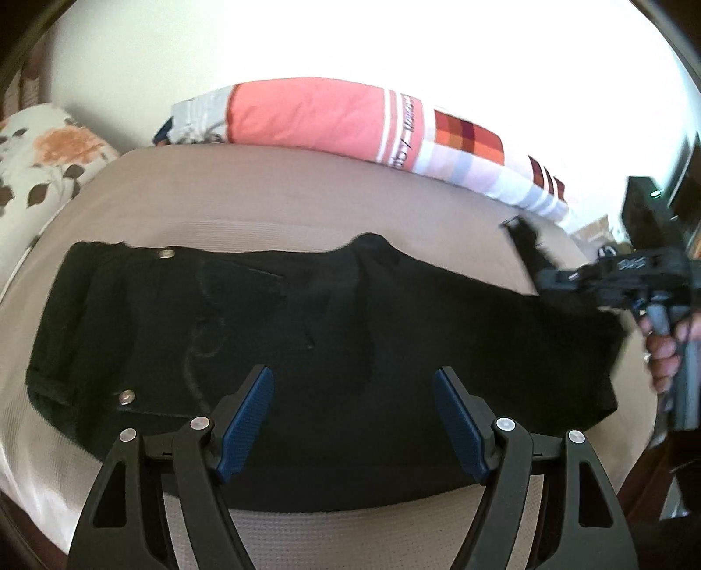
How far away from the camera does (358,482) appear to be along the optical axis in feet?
0.456

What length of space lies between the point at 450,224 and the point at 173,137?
562 millimetres

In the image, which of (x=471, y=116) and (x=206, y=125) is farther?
(x=471, y=116)

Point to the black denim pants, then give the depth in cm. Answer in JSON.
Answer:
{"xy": [332, 350], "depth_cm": 19.6}

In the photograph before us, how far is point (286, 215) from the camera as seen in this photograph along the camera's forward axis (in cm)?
30.8

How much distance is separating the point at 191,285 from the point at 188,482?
0.160 m

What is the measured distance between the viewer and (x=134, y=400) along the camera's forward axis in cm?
12.4

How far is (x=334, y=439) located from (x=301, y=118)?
1.608 feet

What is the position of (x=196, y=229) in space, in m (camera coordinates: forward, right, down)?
(0.258, -0.171, -0.075)

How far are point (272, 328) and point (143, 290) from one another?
108 millimetres

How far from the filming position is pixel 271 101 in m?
0.384

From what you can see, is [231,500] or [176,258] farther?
[176,258]

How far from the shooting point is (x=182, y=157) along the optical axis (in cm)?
36.3

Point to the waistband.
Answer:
[58, 333]

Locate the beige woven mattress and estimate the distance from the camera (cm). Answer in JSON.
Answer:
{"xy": [306, 205], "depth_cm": 33.0}

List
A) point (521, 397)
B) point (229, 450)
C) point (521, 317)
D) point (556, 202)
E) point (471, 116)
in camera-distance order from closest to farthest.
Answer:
point (229, 450) < point (521, 397) < point (521, 317) < point (471, 116) < point (556, 202)

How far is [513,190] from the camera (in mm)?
512

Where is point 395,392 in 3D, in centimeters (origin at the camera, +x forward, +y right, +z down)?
(18.7, 3.3, 6.9)

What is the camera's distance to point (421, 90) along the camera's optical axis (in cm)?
43.3

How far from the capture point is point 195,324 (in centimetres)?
17.4
